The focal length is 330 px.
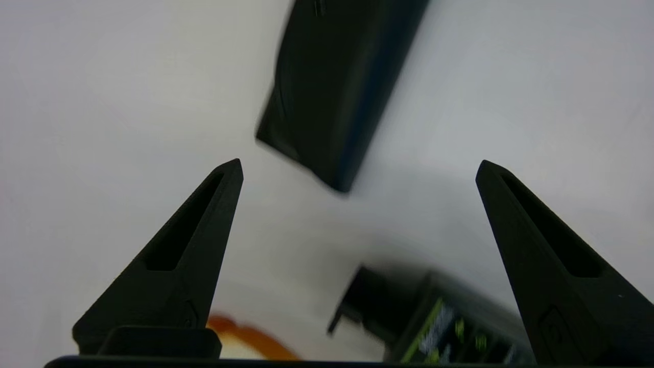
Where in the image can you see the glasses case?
(337, 86)

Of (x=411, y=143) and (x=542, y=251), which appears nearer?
(x=542, y=251)

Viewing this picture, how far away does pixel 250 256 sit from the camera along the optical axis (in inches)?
9.93

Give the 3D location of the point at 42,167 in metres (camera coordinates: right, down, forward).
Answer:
(-0.266, -0.018, 0.306)

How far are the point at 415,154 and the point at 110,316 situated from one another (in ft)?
0.644

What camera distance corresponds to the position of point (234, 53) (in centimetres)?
26.5

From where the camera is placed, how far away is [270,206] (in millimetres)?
251

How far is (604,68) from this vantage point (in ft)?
0.663

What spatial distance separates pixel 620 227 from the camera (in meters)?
0.196

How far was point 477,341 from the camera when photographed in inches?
6.36

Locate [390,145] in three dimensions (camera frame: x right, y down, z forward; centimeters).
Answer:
(4.3, -2.8, 23.0)

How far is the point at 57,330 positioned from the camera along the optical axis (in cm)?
29.2

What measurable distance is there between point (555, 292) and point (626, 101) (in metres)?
0.187

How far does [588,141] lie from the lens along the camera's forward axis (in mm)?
202

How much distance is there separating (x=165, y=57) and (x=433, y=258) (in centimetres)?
26.9

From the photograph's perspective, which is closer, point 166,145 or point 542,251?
point 542,251

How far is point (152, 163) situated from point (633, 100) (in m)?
0.343

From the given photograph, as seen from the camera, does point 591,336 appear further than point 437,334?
No
